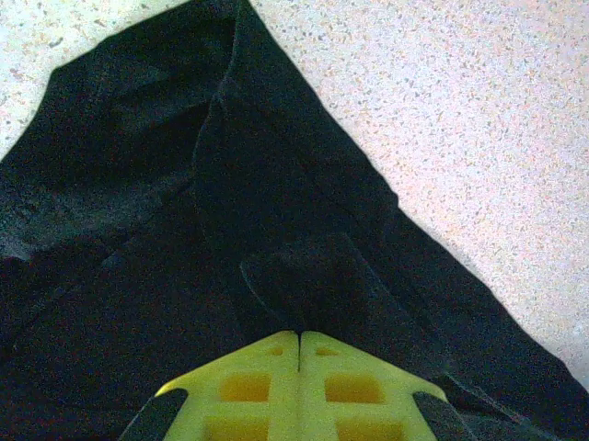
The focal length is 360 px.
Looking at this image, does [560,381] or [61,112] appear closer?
[61,112]

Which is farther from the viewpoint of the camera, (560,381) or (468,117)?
(560,381)

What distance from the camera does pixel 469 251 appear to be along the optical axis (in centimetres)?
34.4

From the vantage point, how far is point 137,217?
0.678 ft

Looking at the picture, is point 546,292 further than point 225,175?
Yes

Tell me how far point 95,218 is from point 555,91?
43.0cm

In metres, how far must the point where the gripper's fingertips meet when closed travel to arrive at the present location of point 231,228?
0.143

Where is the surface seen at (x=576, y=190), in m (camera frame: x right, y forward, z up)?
(0.323, 0.405, 0.034)

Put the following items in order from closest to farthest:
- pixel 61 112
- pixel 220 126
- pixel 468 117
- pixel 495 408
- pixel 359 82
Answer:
pixel 61 112, pixel 220 126, pixel 359 82, pixel 468 117, pixel 495 408

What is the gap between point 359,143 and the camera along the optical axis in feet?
0.889

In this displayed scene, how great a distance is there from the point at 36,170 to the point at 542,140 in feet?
1.417

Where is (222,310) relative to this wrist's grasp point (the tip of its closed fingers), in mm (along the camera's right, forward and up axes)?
(-49, 145, -26)

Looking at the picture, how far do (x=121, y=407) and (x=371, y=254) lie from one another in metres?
0.203

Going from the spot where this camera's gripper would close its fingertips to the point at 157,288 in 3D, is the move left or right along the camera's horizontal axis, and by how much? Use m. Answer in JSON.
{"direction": "left", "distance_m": 0.085}

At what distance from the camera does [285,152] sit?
243mm

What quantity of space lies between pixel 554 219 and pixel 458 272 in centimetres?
15.4

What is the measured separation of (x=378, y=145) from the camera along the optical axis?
0.279m

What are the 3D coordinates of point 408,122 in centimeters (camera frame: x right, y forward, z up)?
(9.2, 28.8, 7.9)

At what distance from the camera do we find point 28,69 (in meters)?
0.180

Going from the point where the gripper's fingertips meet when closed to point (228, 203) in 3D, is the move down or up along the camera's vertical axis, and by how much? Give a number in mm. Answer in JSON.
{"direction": "up", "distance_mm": 45}

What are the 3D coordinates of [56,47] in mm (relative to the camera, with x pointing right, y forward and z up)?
(-123, 184, 90)

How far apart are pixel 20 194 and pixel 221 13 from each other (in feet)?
0.490

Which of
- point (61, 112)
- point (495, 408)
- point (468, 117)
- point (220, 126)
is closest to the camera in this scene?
point (61, 112)

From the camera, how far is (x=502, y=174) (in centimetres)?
34.7

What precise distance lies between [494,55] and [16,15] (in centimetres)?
34.9

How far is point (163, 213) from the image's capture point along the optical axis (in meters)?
0.213

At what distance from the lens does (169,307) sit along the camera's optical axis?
223 millimetres
